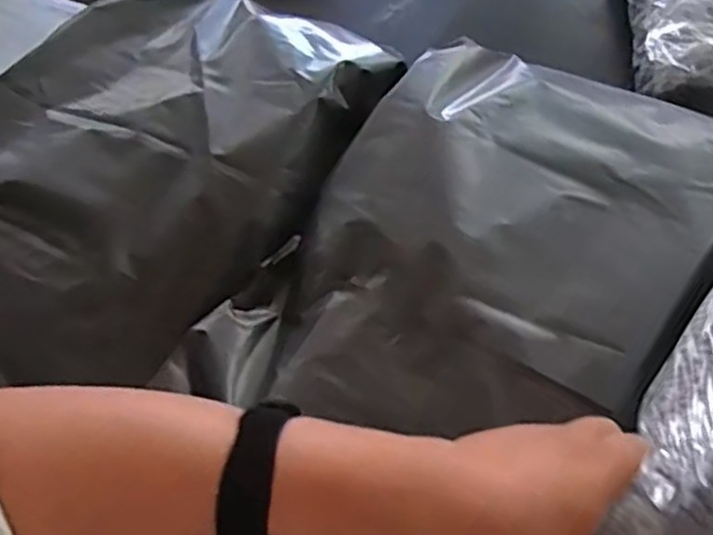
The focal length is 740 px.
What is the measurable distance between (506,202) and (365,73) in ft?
0.602

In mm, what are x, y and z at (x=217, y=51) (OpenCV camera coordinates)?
(-119, -189, 658)

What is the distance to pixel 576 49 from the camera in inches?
31.61

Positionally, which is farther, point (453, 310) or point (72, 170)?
point (72, 170)

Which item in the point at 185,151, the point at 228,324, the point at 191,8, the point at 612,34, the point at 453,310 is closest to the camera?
the point at 453,310

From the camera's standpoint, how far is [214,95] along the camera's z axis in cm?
62.4

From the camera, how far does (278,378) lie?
525 millimetres

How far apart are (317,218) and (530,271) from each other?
0.172 metres

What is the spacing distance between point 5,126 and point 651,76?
575 millimetres

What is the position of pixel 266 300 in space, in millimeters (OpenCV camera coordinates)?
(-66, 24, 571)

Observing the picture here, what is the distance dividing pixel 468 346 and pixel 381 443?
17.0 centimetres

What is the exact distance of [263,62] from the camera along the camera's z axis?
0.642 m

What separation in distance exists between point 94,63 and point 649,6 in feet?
1.760

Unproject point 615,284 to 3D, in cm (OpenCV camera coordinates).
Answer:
(18.6, 1.2, 51.2)

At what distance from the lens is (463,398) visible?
1.567 feet

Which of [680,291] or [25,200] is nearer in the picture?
[680,291]

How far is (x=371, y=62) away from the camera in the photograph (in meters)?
0.637

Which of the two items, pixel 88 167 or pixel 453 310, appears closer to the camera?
pixel 453 310

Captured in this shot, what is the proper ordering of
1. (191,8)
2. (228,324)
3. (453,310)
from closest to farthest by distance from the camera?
1. (453,310)
2. (228,324)
3. (191,8)

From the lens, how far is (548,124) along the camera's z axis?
582 mm

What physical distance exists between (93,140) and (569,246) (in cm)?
38.0

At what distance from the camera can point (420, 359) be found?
1.622 feet

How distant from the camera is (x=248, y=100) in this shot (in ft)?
2.016
